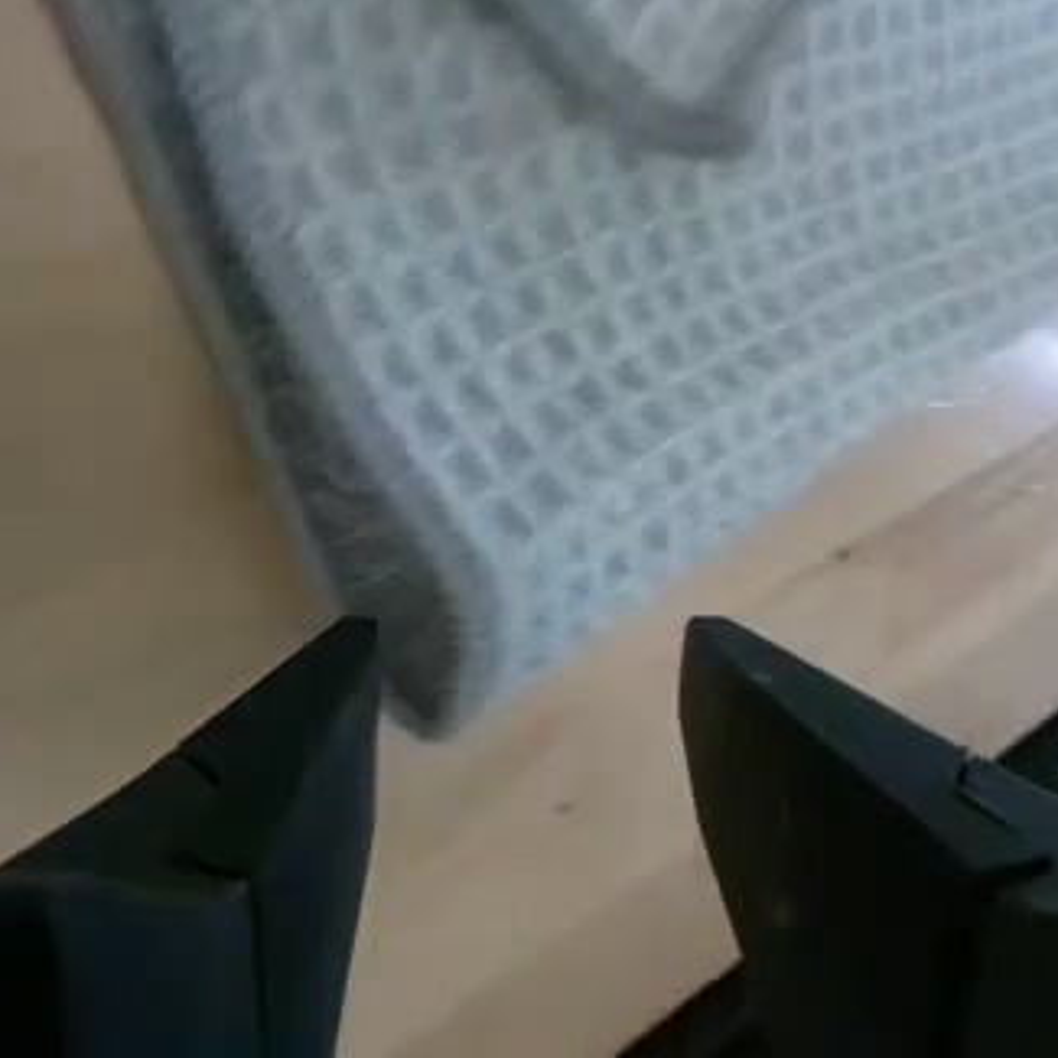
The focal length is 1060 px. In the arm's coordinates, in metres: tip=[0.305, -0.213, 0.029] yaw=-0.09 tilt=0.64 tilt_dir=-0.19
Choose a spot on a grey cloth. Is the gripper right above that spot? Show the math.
Grey cloth: pixel (571, 330)
Spot straight below the gripper: (416, 600)
Offset right in the image ≈ 0.028 m
Offset up in the image ≈ 0.027 m
Image right, in the arm's axes = (cos(yaw), sin(yaw)) = (cos(-0.09), sin(-0.09)) = (0.996, -0.090)
Image up, in the arm's axes = (-sin(yaw), cos(yaw)) = (0.090, 0.996)
Move = offset right * image right + offset up * image up = 0.028 * (0.996, -0.090) + 0.027 * (0.090, 0.996) = (0.030, 0.024) m
New position = tip + move = (0.305, -0.213) + (0.030, 0.024) = (0.335, -0.189) m
Distance to move = sqrt(0.030^2 + 0.024^2) = 0.038 m
Lined up (within 0.02 m)? 0.038 >= 0.02, so no
